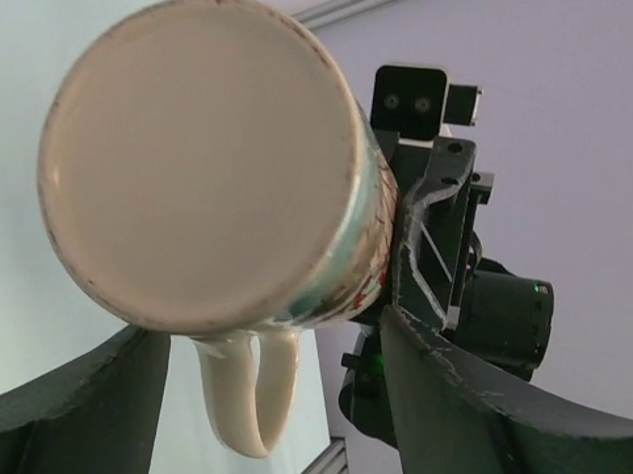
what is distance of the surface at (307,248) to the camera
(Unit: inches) 3.9 inches
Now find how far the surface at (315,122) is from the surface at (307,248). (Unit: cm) 2.5 centimeters
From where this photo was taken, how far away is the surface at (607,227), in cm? 73.9 centimeters
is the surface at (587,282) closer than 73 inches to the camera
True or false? true
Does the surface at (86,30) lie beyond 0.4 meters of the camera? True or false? true
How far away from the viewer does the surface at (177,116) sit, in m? 0.104 meters
